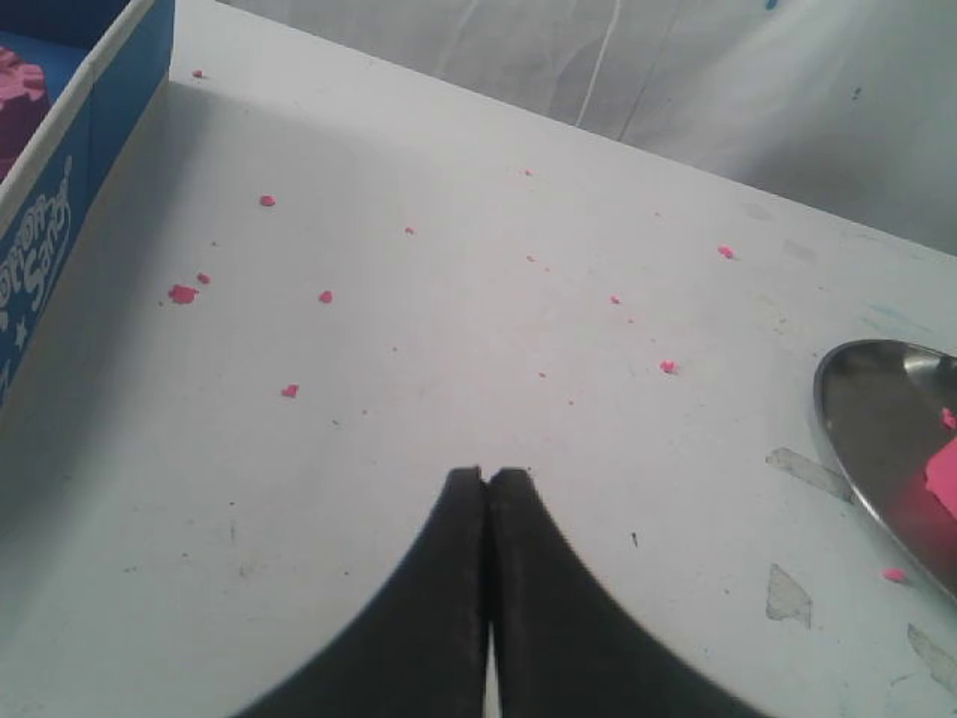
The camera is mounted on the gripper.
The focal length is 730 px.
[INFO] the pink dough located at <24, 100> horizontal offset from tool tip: Left by 23.9 centimeters.
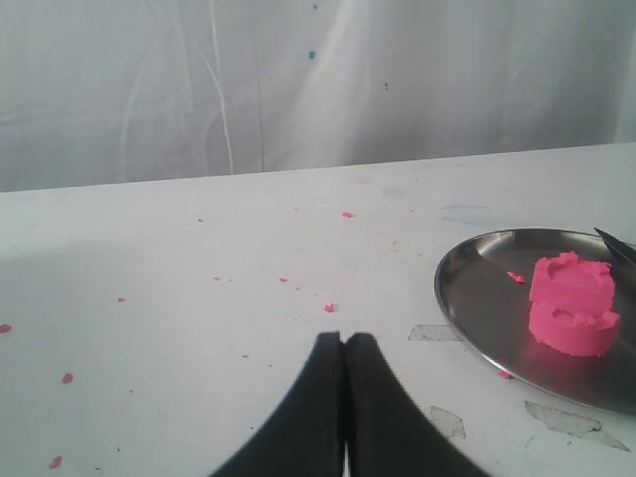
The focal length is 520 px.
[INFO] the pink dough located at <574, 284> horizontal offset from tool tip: Right by 18.6 centimeters.
